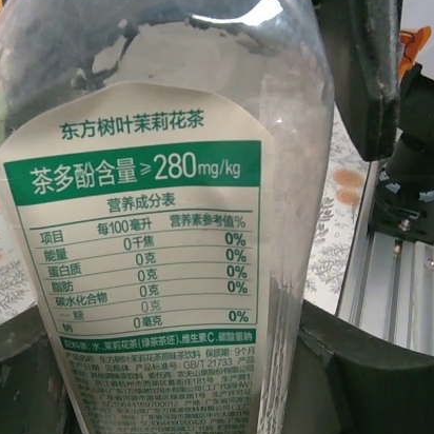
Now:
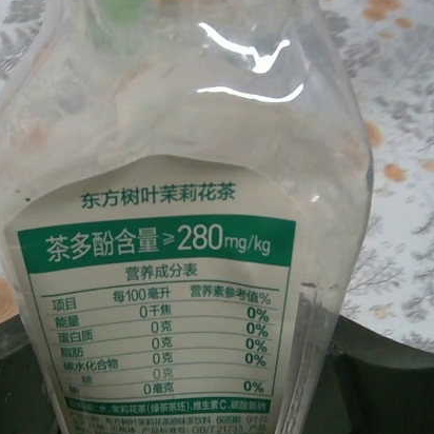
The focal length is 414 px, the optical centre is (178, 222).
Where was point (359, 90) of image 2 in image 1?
hidden
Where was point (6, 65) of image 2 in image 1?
out of view
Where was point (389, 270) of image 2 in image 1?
hidden
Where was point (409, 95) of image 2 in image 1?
hidden
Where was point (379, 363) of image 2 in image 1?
on the gripper
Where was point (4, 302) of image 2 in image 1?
out of view
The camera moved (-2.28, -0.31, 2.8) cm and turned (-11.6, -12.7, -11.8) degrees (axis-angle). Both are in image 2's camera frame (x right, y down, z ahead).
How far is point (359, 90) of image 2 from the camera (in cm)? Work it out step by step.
Match in image 1: hidden, so can't triangulate
Depth ≈ 44.8 cm
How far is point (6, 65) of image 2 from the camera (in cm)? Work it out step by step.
Match in image 1: out of view, so can't triangulate
Depth ≈ 45.8 cm
